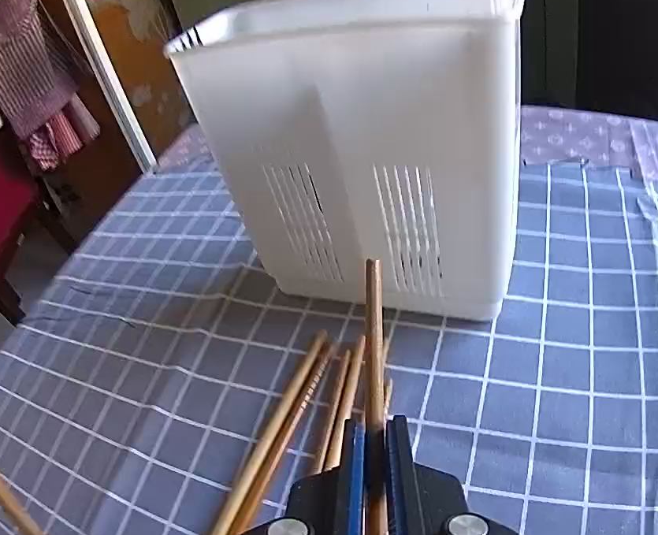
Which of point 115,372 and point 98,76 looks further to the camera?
point 98,76

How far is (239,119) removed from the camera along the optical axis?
0.197m

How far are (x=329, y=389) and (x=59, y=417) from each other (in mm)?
178

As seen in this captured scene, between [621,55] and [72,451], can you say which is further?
[621,55]

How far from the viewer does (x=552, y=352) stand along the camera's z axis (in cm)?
21.7

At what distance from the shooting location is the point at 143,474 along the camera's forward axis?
222 mm

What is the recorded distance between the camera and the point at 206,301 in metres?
0.302

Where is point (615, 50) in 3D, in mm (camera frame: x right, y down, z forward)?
(752, -616, 1057)

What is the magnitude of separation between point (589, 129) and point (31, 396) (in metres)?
0.469

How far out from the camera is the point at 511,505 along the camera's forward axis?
0.560 ft

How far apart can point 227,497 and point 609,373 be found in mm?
191

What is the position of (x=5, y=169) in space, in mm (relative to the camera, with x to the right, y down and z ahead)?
(-940, -310, 1168)

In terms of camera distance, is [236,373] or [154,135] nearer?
[236,373]

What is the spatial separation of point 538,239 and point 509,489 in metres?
0.156

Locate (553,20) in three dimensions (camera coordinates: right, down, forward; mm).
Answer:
(754, -886, 1409)

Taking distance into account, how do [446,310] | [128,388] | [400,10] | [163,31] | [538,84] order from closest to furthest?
[400,10] < [446,310] < [128,388] < [163,31] < [538,84]

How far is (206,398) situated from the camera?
248 millimetres

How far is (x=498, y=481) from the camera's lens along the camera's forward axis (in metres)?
0.180

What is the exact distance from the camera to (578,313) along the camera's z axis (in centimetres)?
22.9

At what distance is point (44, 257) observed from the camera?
1.667 meters

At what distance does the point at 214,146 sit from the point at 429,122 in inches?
3.93

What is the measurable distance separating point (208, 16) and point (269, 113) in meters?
1.590

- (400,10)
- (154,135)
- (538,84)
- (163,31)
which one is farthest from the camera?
(538,84)
